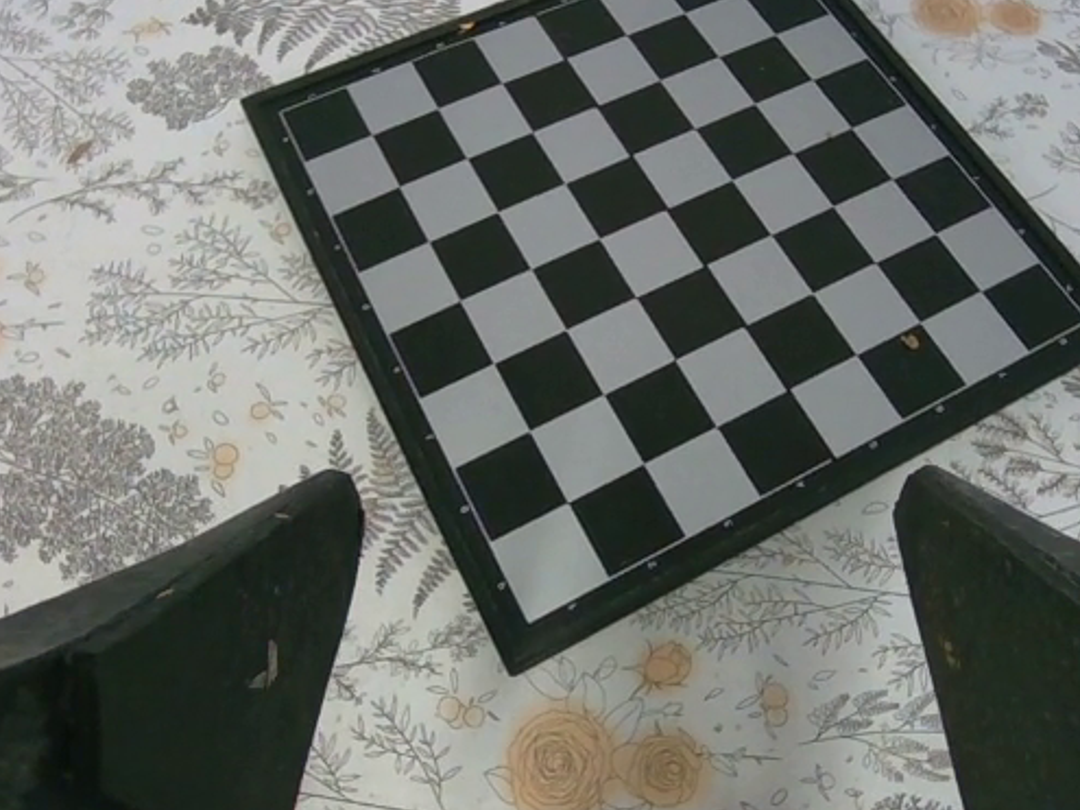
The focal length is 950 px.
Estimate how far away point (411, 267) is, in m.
0.434
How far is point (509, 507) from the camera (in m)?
0.387
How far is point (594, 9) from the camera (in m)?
0.507
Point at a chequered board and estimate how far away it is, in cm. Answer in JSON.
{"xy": [690, 284], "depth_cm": 43.4}
